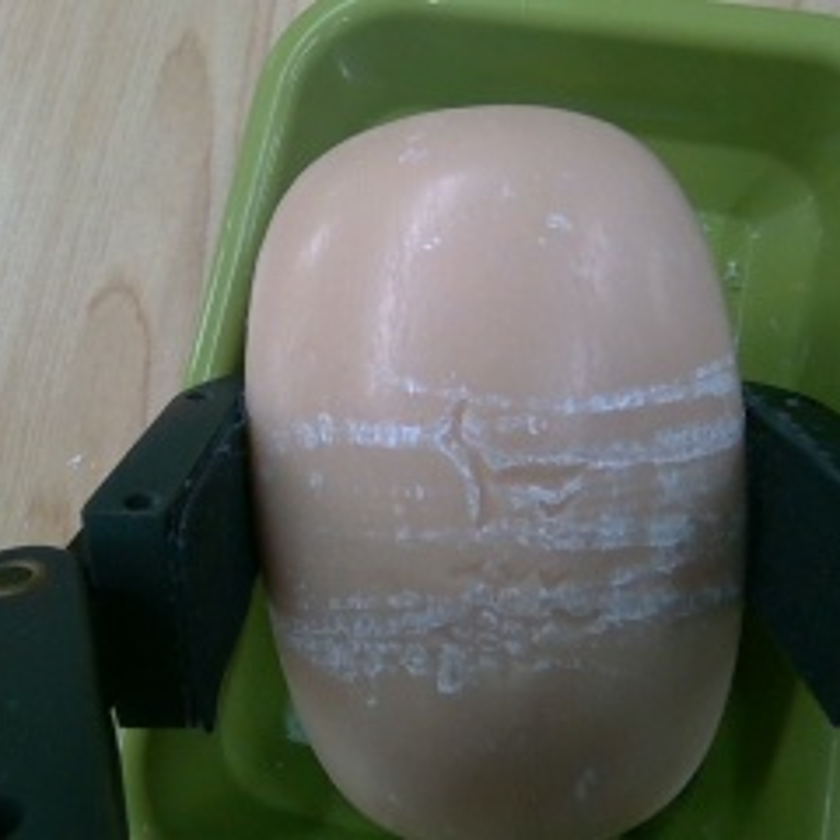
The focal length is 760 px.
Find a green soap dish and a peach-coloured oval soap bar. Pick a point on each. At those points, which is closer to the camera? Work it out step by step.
Green soap dish: pixel (792, 113), depth ≈ 10.5 cm
Peach-coloured oval soap bar: pixel (498, 411), depth ≈ 6.9 cm
Compare the depths: 6.9 < 10.5
Closer: peach-coloured oval soap bar
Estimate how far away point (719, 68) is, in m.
0.104
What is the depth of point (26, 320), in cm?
14.4
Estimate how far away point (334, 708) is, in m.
0.076
